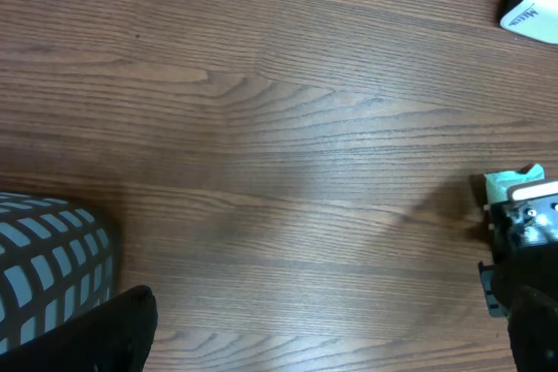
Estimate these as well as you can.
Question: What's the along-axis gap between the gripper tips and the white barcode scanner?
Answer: Roughly 31.0 cm.

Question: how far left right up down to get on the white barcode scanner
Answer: 23.2 cm right and 7.5 cm up should do it.

